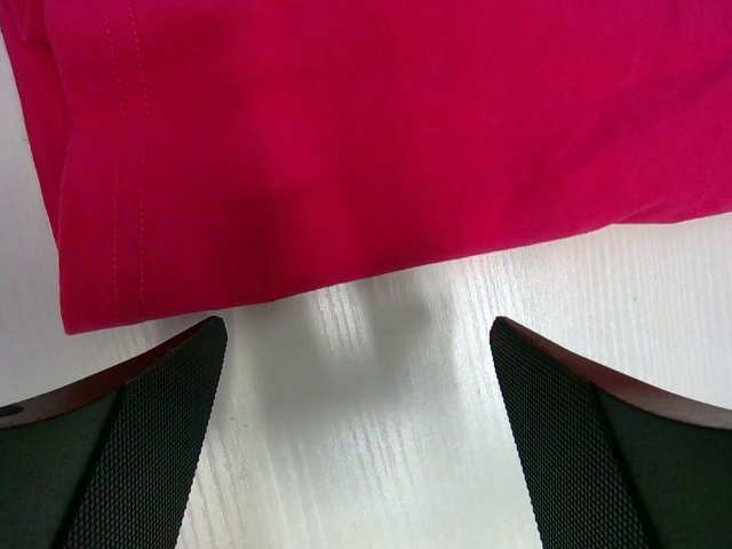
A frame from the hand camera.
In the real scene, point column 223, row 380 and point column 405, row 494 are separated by 8.4 centimetres, point to point.
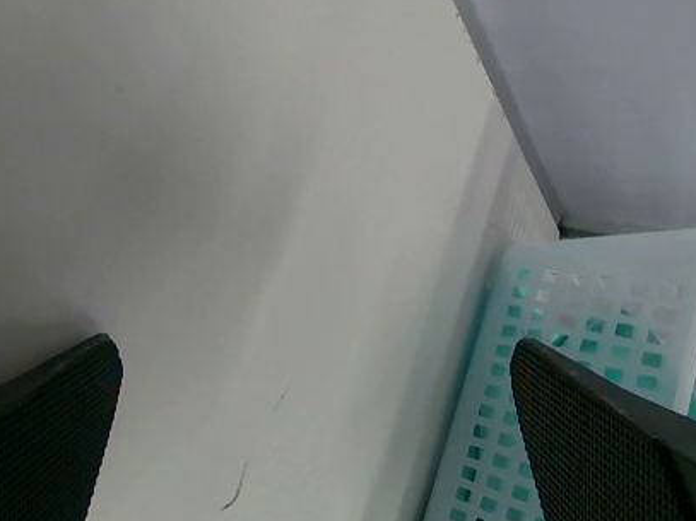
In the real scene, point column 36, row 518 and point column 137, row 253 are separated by 6.4 centimetres, point to point.
